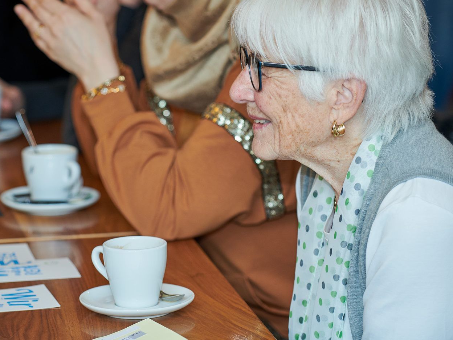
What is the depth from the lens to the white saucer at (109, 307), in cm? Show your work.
Opposite edges: (79, 300), (194, 297)
True size parallel to the image plane: about 14.4 cm
Size in the image = sqrt((194 - 79)^2 + (300 - 297)^2) = 115 px
Focal length: about 3220 px
Distance = focal length * true size / size in the image = 3220 * 14.4 / 115 = 403.2 cm
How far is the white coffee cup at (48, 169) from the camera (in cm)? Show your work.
Opposite edges: (23, 172), (80, 172)
True size parallel to the image plane: about 7.9 cm
Size in the image = 80 - 23 = 57 px
Distance = focal length * true size / size in the image = 3220 * 7.9 / 57 = 446.3 cm
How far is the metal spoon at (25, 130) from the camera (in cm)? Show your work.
Opposite edges: (19, 109), (34, 151)
True size parallel to the image plane: about 6.6 cm
Size in the image = sqrt((34 - 19)^2 + (151 - 109)^2) = 45 px
Distance = focal length * true size / size in the image = 3220 * 6.6 / 45 = 472.3 cm
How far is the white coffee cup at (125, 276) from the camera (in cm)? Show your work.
Opposite edges: (91, 258), (166, 258)
True size parallel to the image plane: about 9.4 cm
Size in the image = 166 - 91 = 75 px
Distance = focal length * true size / size in the image = 3220 * 9.4 / 75 = 403.6 cm
